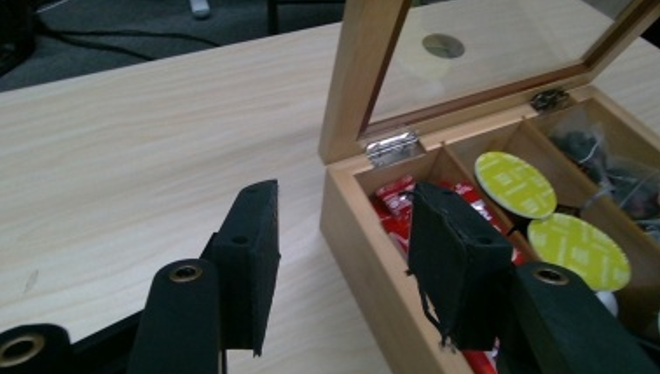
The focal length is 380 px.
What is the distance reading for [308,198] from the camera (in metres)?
0.308

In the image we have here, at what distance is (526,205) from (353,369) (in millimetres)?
144

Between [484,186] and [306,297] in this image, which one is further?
[306,297]

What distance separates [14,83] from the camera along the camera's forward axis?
125.8 cm

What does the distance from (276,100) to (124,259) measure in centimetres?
20.1

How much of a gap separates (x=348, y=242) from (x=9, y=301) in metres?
0.229

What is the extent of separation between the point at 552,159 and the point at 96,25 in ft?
5.785

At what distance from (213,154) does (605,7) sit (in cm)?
30.0

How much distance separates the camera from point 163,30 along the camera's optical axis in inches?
59.10

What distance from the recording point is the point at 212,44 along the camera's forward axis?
147.3 cm

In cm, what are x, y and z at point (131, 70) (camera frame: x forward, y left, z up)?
(38.7, 20.7, 12.1)

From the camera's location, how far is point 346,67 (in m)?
0.182

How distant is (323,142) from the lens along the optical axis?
231 mm

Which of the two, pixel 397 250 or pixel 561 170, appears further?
pixel 561 170

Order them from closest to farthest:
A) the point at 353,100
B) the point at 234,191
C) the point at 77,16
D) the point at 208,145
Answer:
the point at 353,100, the point at 234,191, the point at 208,145, the point at 77,16

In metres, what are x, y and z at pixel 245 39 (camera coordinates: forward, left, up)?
(1.505, 0.338, 0.587)

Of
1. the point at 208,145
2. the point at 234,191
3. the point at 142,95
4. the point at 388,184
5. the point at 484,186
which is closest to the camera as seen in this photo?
the point at 484,186

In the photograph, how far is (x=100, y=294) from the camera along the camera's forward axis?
0.249 meters

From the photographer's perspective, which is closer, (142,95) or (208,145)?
(208,145)

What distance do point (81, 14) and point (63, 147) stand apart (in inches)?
62.87

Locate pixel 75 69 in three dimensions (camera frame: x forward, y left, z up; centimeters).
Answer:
(132.8, 91.7, 42.5)

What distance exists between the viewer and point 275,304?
10.02 inches

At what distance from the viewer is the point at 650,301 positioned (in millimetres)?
227
